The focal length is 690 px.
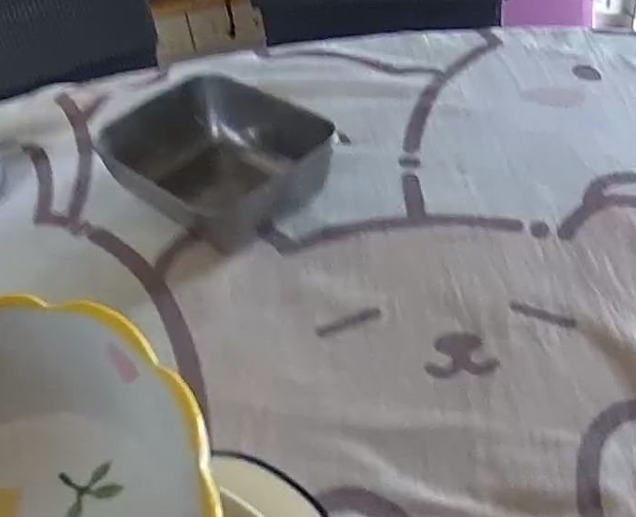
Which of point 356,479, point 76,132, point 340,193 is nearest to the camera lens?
point 356,479

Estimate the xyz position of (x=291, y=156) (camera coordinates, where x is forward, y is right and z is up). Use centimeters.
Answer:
(43.5, -1.5, 6.4)

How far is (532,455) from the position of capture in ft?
0.946

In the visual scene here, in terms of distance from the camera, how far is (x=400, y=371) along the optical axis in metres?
0.328

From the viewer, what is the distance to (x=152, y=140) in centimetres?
45.0

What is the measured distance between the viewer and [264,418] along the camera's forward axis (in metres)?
0.314

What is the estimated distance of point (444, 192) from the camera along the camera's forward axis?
0.420 metres

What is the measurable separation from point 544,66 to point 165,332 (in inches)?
14.55

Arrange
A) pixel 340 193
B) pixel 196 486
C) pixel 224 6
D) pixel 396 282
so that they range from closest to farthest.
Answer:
pixel 196 486 < pixel 396 282 < pixel 340 193 < pixel 224 6

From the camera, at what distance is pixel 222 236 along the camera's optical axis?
379 mm

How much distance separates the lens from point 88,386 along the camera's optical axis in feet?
0.546

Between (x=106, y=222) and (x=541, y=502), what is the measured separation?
307mm

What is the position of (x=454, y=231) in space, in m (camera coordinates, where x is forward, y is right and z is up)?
(0.395, 0.079, 0.017)

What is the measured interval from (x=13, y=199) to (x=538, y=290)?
0.352 m

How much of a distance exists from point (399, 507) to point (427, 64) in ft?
1.207

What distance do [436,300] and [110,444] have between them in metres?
0.228

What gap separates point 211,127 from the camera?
0.475 metres

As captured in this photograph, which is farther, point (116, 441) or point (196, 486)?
point (116, 441)

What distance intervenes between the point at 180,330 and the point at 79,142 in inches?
8.52

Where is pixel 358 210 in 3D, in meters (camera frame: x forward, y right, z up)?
(0.415, 0.025, 0.029)

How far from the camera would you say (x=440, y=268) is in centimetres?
37.5

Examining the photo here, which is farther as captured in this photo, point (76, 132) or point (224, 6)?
point (224, 6)

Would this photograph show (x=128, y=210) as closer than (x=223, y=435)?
No
